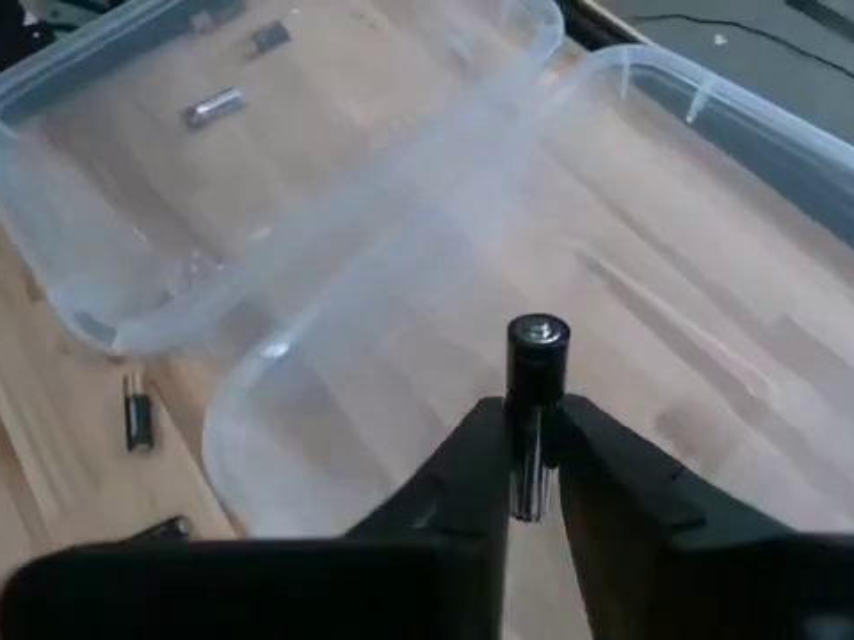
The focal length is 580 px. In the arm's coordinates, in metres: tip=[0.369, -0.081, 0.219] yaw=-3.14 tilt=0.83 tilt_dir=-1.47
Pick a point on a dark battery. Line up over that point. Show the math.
Dark battery: at (538, 363)
Where the gripper would land: (539, 420)
Error right in the picture: about 0.000 m
Error up in the picture: about 0.005 m
Picture right, in the arm's axes = (cos(yaw), sin(yaw)) = (cos(-3.14), sin(-3.14)) = (-1.000, -0.002)
Picture up, in the arm's axes = (-sin(yaw), cos(yaw)) = (0.002, -1.000)
Move = error right * picture right + error up * picture up = 0.000 * (-1.000, -0.002) + 0.005 * (0.002, -1.000) = (0.000, -0.005) m
Goal = tip + move = (0.369, -0.081) + (0.000, -0.005) = (0.369, -0.086) m
Distance to move = sqrt(0.000^2 + (-0.005)^2) = 0.005 m
Lined up already (within 0.02 m)? 0.005 < 0.02, so yes
